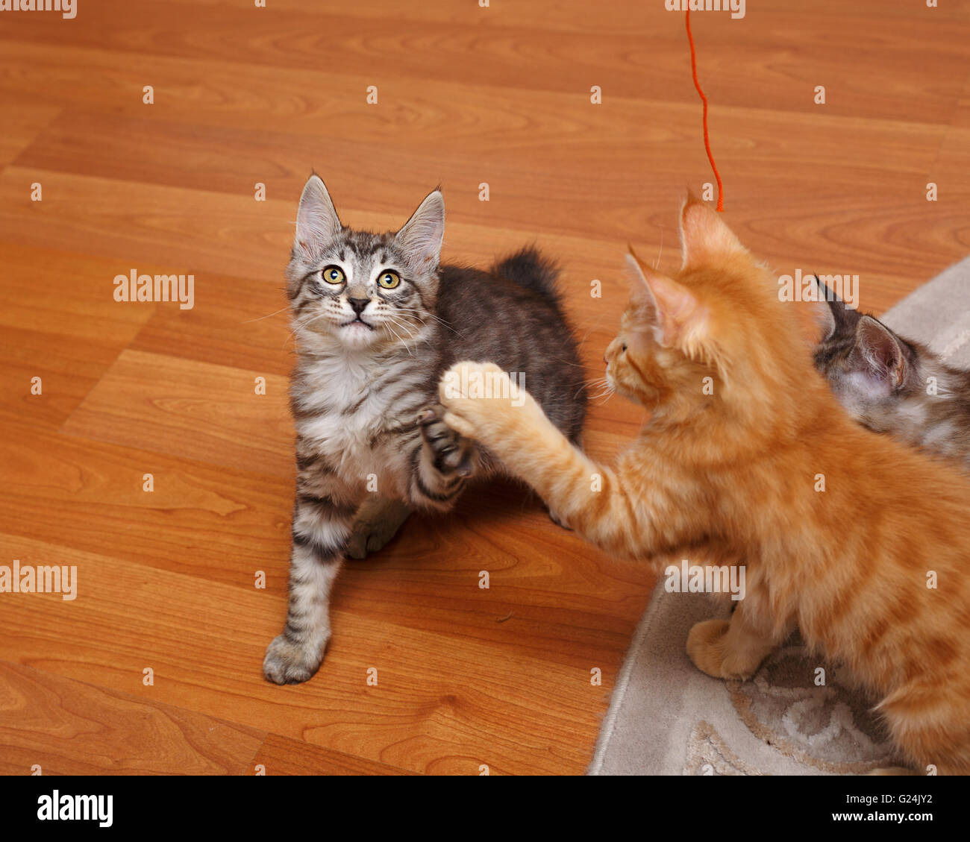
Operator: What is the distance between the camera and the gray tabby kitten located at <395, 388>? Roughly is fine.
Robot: 0.77 m
